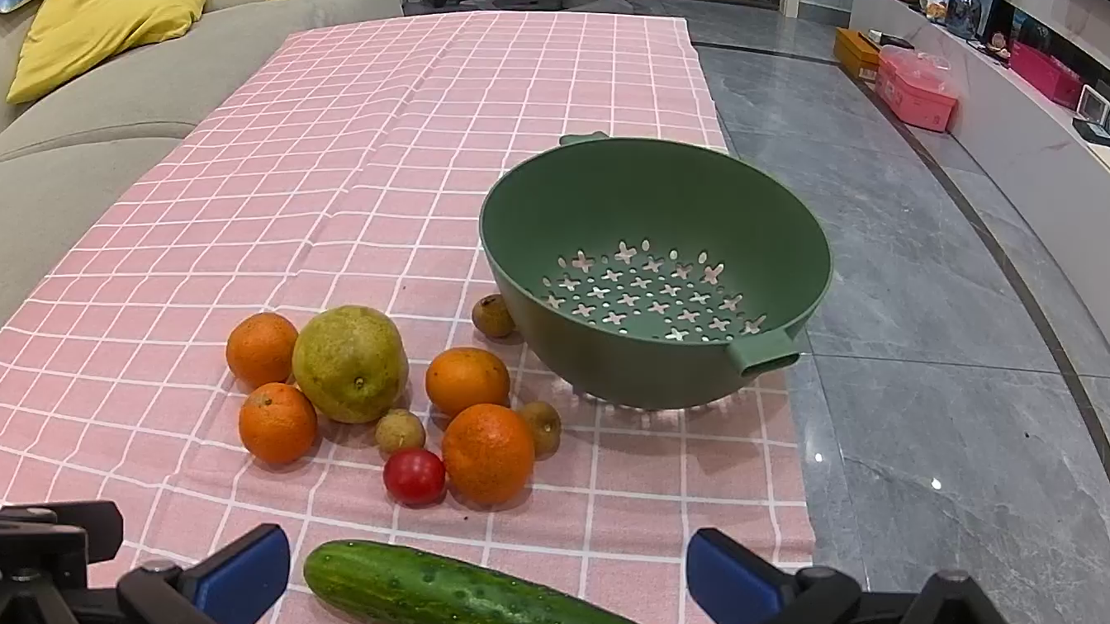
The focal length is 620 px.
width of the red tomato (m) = 0.031
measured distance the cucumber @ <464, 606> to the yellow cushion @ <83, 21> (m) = 1.466
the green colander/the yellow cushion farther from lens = yellow cushion
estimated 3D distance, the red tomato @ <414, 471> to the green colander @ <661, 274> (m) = 0.226
